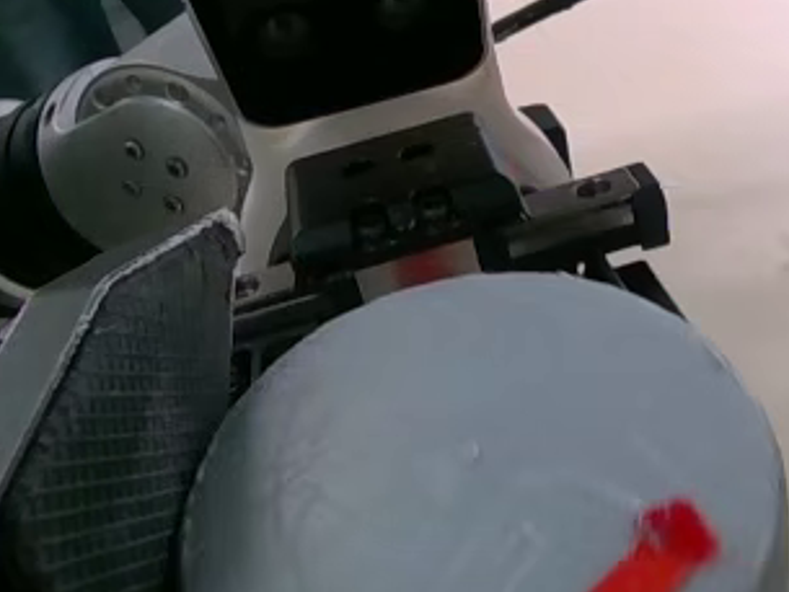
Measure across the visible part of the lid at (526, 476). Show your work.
True size: about 4.8 cm
Opposite edges: (184, 522), (776, 443)
Size in the image = sqrt((776 - 184)^2 + (522 - 443)^2) = 597 px
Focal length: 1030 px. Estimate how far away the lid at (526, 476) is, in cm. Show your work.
Depth = focal length * true size / size in the image = 1030 * 4.8 / 597 = 8.3 cm
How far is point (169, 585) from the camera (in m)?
0.08
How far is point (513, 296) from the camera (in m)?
0.10
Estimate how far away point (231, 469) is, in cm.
8.2
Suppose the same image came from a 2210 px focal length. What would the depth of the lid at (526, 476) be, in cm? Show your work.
Depth = focal length * true size / size in the image = 2210 * 4.8 / 597 = 17.8 cm
